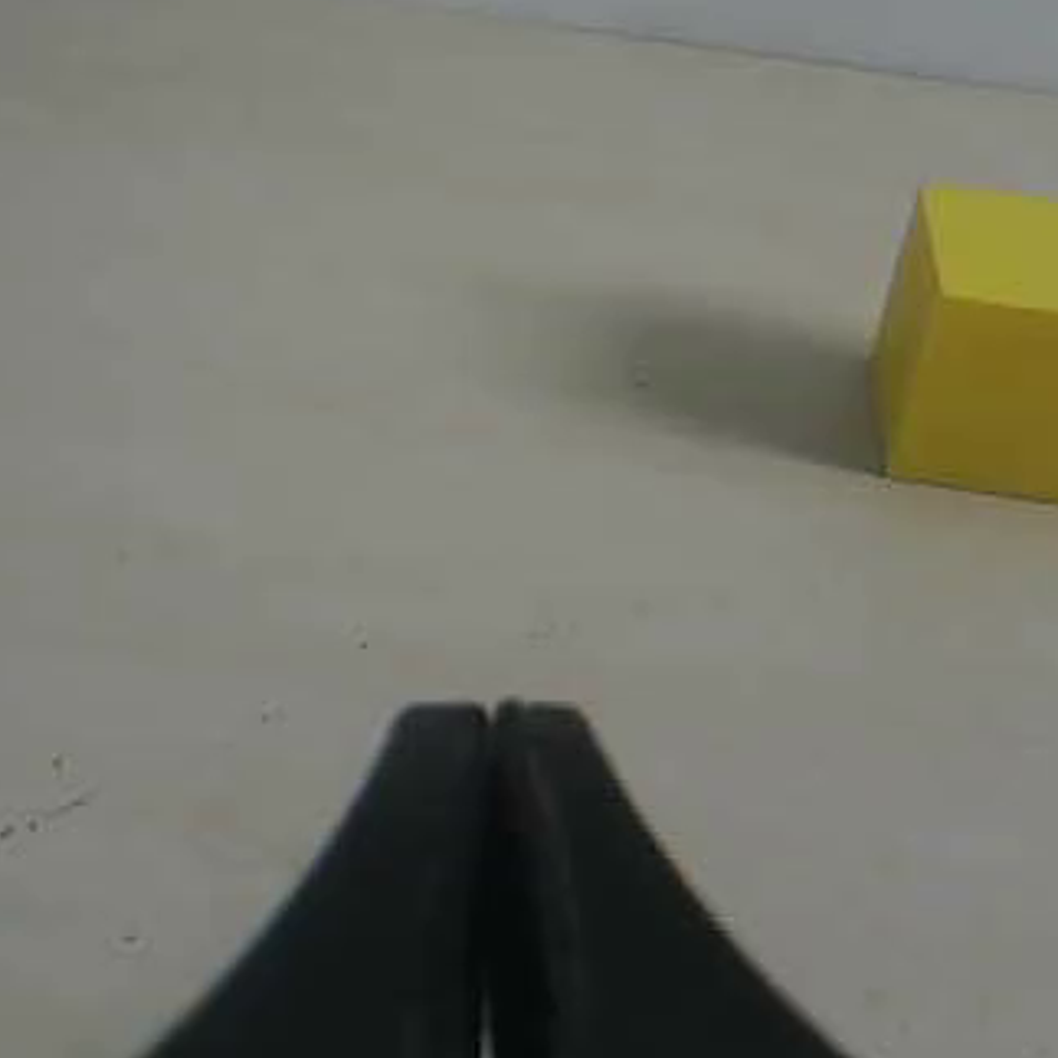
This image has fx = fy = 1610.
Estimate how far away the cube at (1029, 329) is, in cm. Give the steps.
Actual size ≈ 8.2 cm
Opposite edges: (1002, 494), (1051, 200)
Size in pixels = √((1051 − 1002)² + (494 − 200)²) = 298 px
Depth = focal length × actual size / size in pixels = 1610 × 8.2 / 298 = 44.3 cm
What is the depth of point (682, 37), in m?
0.651
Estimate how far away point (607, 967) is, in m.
0.081
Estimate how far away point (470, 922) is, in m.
0.091
